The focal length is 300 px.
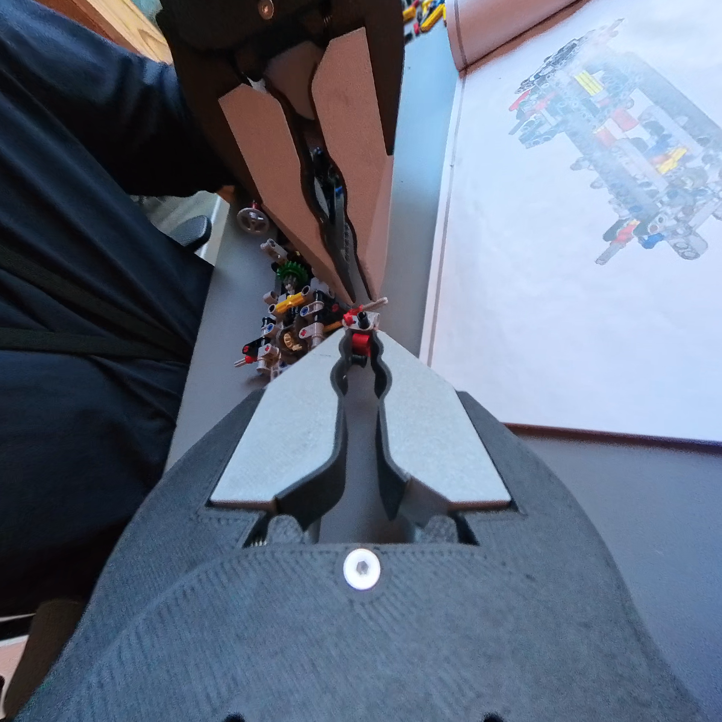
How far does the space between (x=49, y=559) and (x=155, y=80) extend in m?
0.400

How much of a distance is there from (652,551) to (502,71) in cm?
27.1

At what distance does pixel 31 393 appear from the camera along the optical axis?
201 millimetres

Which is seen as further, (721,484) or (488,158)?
(488,158)

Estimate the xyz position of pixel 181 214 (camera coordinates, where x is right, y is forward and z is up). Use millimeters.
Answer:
(-1592, 2691, 1305)

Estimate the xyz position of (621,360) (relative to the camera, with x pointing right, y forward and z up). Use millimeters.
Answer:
(96, 111, 0)

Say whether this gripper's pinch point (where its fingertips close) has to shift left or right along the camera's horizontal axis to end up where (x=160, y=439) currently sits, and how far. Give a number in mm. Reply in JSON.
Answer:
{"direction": "left", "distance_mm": 175}

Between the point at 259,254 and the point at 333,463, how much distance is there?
11.35 inches

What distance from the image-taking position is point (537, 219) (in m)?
0.149

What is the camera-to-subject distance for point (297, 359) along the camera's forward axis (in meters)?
0.214

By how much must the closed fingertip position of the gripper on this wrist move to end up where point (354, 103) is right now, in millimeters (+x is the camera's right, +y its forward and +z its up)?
(-2, -34, 87)

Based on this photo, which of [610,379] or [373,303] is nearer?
[610,379]

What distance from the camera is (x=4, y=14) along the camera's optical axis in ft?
0.752

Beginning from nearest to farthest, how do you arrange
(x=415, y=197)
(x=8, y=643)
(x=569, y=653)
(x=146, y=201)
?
(x=569, y=653)
(x=415, y=197)
(x=8, y=643)
(x=146, y=201)

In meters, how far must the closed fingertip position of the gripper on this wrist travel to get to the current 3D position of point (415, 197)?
0.120

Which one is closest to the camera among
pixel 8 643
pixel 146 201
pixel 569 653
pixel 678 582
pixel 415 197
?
pixel 569 653

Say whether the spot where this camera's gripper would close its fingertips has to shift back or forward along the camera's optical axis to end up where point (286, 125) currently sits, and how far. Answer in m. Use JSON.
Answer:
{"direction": "back", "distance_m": 0.027}

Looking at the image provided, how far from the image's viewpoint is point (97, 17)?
2.299 feet

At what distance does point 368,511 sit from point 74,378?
0.235 meters

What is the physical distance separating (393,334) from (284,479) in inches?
4.82

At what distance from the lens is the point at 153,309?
0.280 m

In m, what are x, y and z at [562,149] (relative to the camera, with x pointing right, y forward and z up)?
(0.103, 0.154, 0.107)

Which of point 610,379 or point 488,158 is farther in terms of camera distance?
point 488,158

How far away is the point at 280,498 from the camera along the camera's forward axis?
0.064 m

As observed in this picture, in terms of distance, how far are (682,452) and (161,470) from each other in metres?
0.327

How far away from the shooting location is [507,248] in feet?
0.502

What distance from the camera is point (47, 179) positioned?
0.233 m
